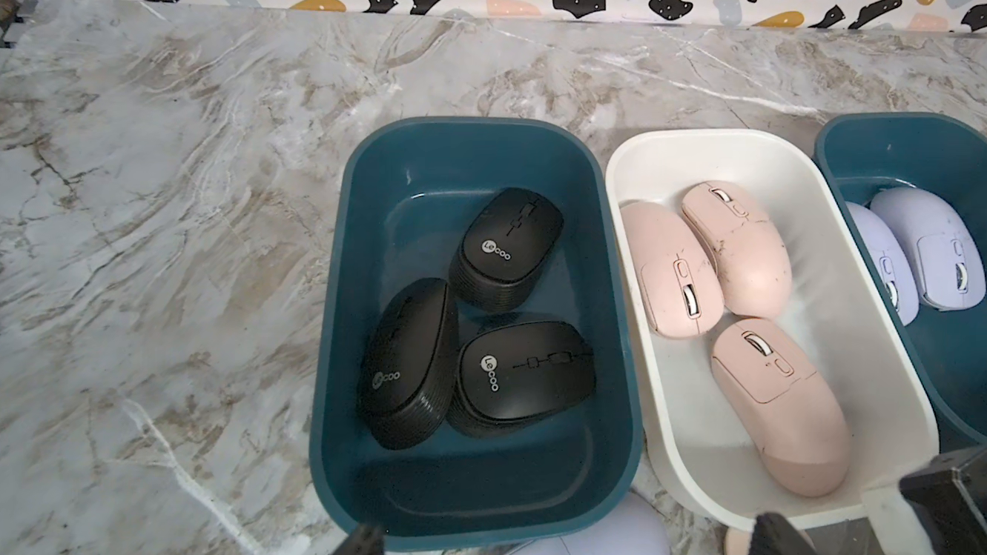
> How far off is the white bin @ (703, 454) from the hand's fingertips? I need it in metres.
Around 0.250 meters
> Report fingertip-to-pink mouse @ (767, 377) range. I need it in metres.
Around 0.254 meters
> Say how far the tool tip is from the black mouse @ (500, 259). I need it in metres.
Around 0.241 meters
